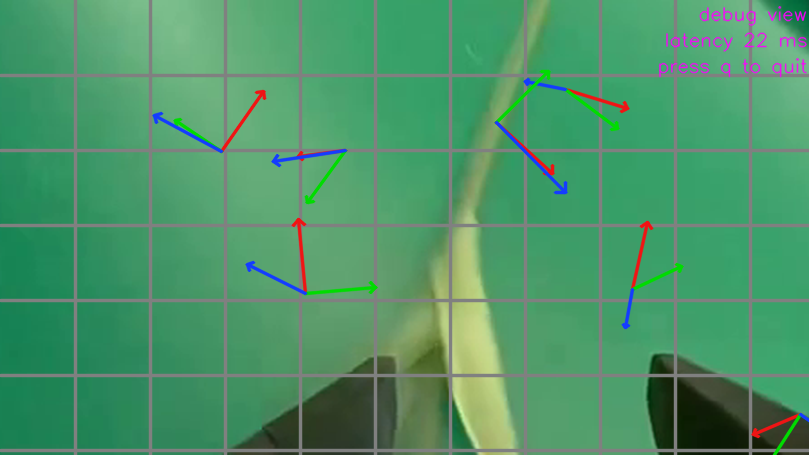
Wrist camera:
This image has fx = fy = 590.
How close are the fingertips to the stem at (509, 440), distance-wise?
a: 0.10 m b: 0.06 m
a

